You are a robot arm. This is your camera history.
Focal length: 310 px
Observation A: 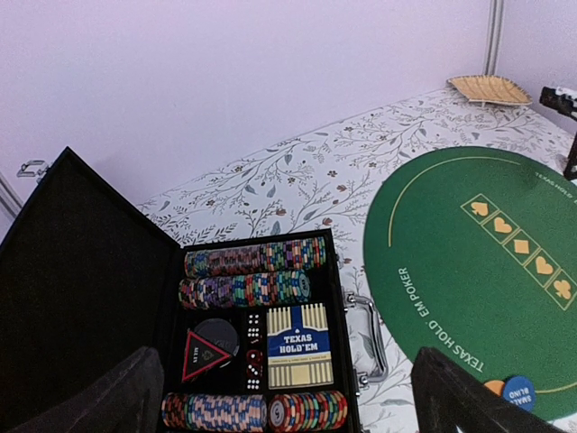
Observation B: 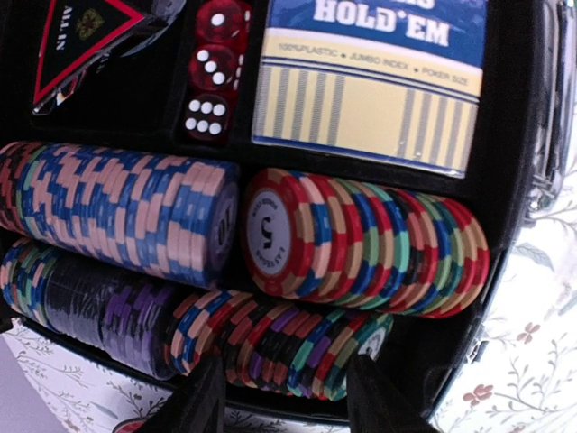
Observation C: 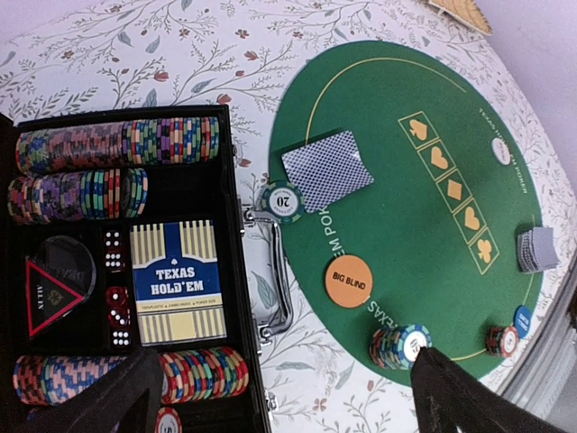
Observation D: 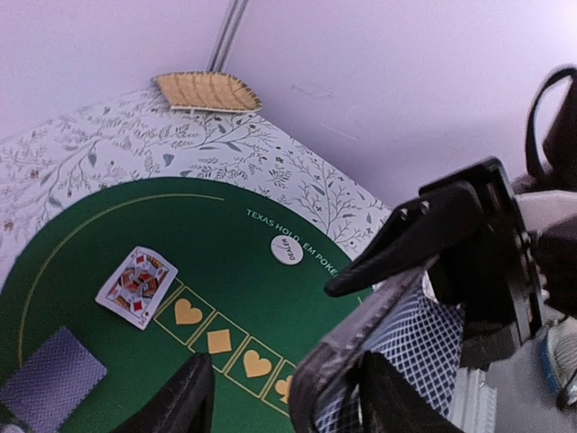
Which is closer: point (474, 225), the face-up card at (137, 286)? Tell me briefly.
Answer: point (474, 225)
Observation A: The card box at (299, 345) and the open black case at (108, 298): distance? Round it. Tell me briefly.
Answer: About 21 cm.
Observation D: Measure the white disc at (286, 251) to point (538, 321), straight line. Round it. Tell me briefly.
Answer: I get 33 cm.
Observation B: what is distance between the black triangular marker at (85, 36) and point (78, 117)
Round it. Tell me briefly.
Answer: Best guess: 3 cm.
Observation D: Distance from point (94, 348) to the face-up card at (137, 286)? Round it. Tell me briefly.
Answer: Roughly 8 cm.
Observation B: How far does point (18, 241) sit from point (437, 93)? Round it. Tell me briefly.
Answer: Just about 17 cm.
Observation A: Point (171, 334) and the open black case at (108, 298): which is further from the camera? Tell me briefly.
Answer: I think point (171, 334).
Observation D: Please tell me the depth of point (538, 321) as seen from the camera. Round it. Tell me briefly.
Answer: Its depth is about 12 cm.
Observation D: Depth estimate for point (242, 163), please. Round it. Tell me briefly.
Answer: Looks like 51 cm.
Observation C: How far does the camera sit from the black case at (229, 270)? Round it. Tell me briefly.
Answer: Approximately 22 cm.
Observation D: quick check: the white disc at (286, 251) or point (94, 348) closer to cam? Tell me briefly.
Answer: Point (94, 348) is nearer.
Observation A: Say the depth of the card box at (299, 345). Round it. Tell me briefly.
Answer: Depth: 30 cm.
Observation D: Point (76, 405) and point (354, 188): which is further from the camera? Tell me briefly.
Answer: Point (354, 188) is further away.
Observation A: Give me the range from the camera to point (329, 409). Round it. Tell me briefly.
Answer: That's 24 cm.
